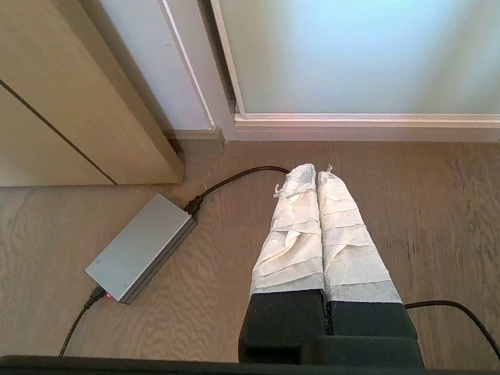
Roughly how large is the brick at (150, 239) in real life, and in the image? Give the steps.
True size ≈ 22.0 cm
Opposite edges: (104, 290), (180, 207)
Size in the image = √((180 - 104)² + (290 - 207)²) = 113 px
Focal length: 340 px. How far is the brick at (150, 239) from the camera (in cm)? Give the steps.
Depth = focal length × true size / size in the image = 340 × 22.0 / 113 = 66.2 cm
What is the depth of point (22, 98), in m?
0.51
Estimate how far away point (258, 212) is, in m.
0.78
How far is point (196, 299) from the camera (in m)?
0.70
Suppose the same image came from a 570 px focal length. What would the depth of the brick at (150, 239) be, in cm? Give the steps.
Depth = focal length × true size / size in the image = 570 × 22.0 / 113 = 111.0 cm
